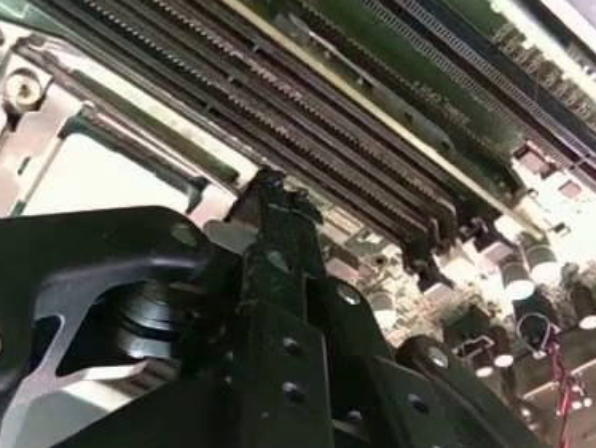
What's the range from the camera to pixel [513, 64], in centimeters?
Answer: 15.4 centimeters
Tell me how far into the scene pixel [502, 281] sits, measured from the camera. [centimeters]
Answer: 19.6 centimeters
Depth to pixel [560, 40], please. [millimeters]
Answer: 82 millimeters
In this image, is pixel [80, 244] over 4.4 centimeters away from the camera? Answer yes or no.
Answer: yes
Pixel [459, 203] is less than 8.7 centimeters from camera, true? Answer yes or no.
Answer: no
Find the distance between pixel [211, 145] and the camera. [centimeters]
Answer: 17.3 centimeters
